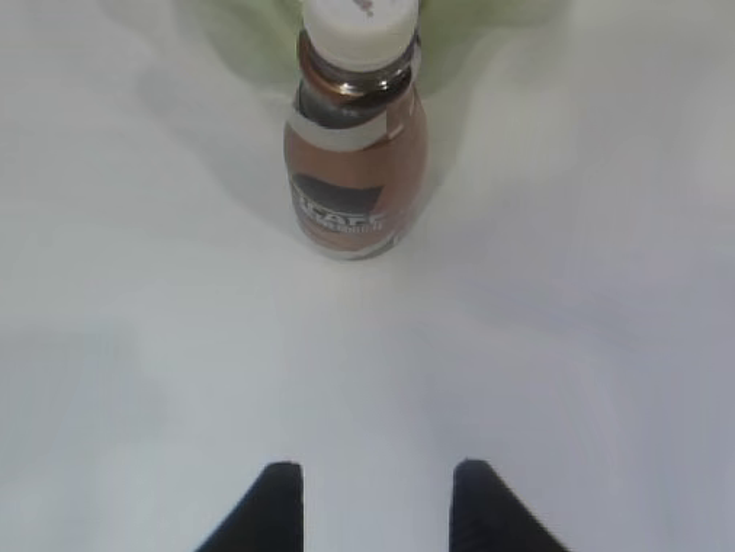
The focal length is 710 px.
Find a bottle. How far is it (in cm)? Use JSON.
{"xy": [355, 130], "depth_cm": 23.8}
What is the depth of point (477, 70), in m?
0.374
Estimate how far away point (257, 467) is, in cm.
33.1
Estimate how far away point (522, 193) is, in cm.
36.1
